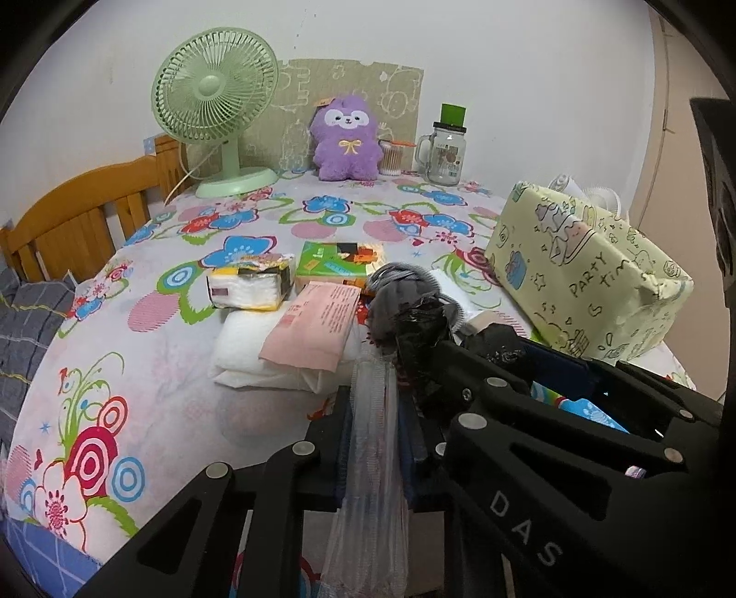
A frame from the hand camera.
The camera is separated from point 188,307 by 20.3 centimeters.
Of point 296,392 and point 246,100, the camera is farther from point 246,100.
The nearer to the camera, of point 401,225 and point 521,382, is point 521,382.
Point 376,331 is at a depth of 17.8 centimeters.
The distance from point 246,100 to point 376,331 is 42.9 centimeters.
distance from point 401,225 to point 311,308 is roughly 22.9 centimeters
